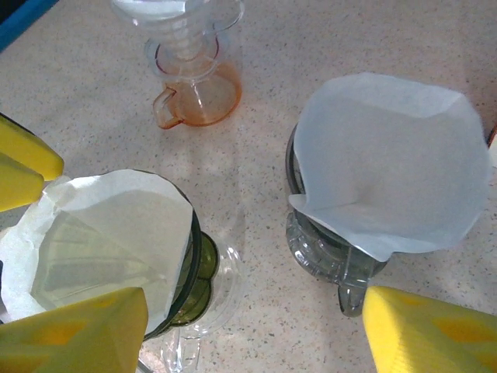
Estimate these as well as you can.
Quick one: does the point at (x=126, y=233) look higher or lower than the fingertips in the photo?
higher
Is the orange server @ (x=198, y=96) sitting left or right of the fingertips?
left
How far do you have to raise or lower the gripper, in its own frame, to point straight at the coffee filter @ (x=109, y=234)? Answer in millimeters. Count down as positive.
40
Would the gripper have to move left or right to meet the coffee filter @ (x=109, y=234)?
left
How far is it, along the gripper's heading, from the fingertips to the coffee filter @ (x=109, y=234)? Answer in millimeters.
93
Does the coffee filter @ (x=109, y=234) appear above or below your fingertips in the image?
above
